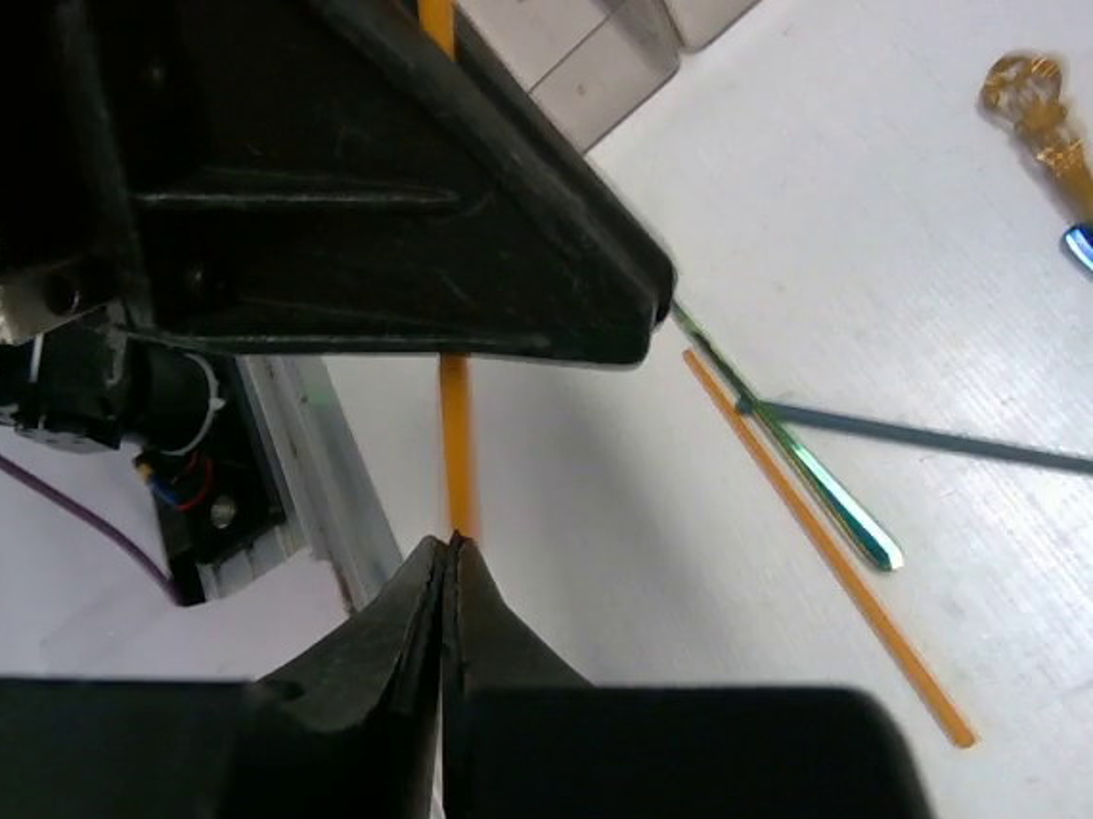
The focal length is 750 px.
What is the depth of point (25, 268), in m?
0.110
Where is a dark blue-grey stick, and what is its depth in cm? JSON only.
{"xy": [835, 421], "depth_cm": 30.4}
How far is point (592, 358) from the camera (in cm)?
11.6
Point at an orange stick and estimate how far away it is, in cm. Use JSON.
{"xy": [873, 611], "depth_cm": 28.7}
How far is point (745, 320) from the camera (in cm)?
33.2
